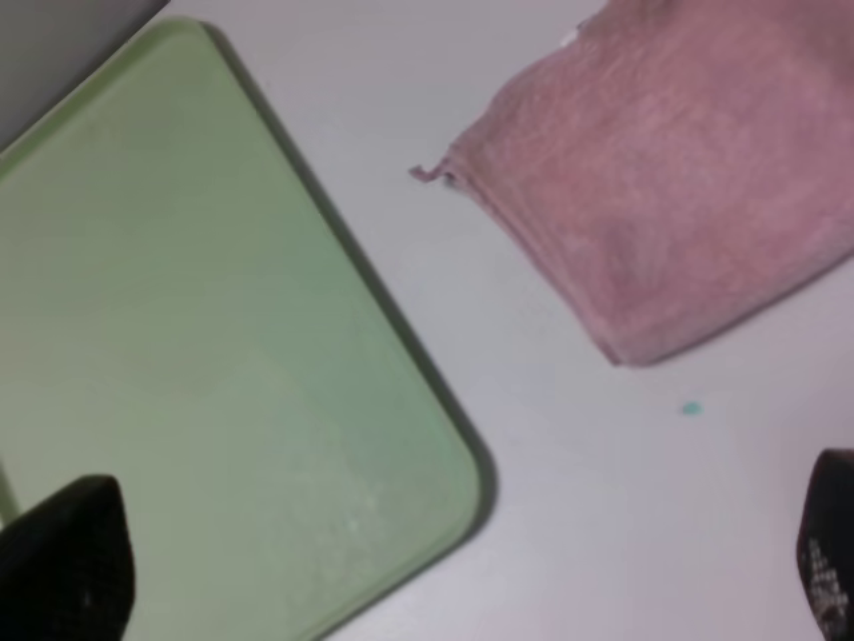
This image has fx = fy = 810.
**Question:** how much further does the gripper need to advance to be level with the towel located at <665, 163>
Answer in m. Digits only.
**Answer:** 0.290

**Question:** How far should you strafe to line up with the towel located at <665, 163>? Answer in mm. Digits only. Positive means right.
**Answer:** 110

